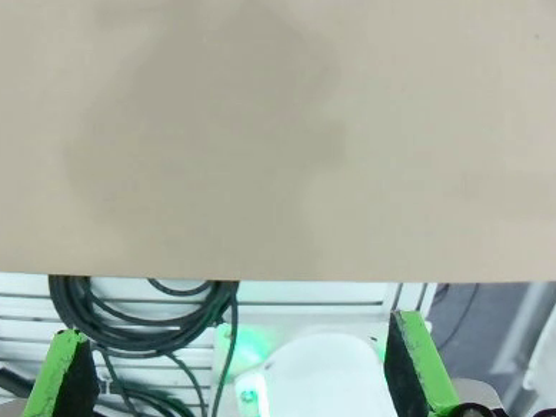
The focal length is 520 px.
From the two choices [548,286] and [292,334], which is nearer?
[292,334]

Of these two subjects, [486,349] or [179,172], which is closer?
[179,172]

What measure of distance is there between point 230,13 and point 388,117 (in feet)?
0.359

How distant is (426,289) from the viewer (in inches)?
21.68

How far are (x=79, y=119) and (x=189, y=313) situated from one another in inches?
11.16

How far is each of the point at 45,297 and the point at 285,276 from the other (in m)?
0.280

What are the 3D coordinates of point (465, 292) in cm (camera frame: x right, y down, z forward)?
(58.5, 25.6, 153.0)

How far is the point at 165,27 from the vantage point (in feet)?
0.842

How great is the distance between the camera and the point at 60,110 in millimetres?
265

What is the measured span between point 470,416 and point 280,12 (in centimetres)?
22.9

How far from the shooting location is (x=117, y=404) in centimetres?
54.2

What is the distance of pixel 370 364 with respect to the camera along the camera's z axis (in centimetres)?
52.8

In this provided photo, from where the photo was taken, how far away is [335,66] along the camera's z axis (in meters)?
0.281

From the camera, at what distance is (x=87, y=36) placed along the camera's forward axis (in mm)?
251

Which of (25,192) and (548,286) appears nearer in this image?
(25,192)

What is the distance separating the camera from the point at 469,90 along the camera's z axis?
0.985 feet

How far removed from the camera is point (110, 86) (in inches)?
10.41

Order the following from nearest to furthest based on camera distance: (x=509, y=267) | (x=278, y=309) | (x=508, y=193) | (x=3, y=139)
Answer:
(x=3, y=139) < (x=508, y=193) < (x=509, y=267) < (x=278, y=309)

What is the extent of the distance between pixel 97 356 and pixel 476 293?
132.1 centimetres

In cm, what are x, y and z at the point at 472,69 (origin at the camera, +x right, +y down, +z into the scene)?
(12.0, -8.5, 29.5)

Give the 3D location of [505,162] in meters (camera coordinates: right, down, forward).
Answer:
(0.153, -0.031, 0.326)

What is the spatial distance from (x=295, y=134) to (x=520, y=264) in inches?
8.25

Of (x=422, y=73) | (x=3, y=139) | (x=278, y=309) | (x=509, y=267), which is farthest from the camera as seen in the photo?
(x=278, y=309)
